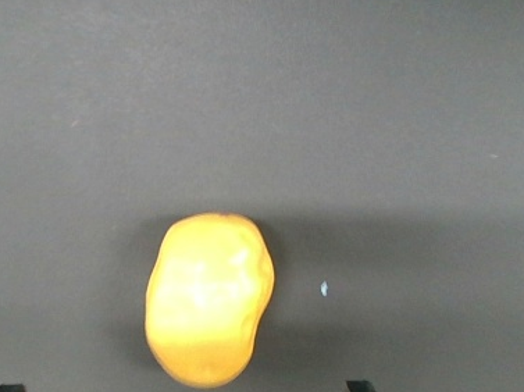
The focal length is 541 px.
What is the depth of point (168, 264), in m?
0.27
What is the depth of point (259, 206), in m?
0.30
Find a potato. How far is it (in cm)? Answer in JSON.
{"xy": [209, 299], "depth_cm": 26.3}
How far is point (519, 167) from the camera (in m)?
0.30
